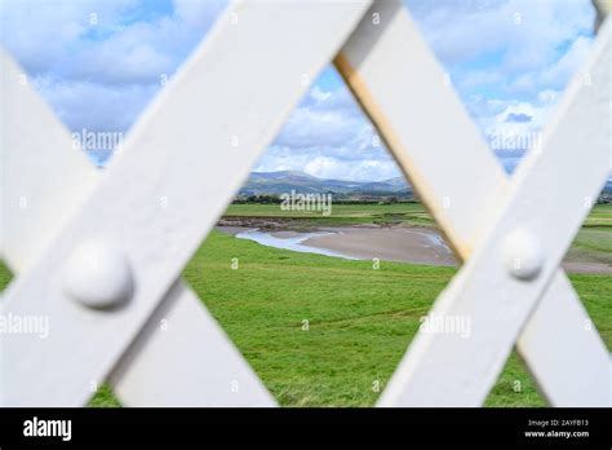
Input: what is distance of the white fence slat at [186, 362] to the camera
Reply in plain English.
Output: About 53.0 cm from the camera.
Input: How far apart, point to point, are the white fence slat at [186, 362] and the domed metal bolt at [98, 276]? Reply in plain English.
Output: I get 6.8 cm.
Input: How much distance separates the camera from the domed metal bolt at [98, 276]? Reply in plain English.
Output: 49.5 cm, roughly.
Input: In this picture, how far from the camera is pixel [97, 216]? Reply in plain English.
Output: The depth is 49.8 cm.
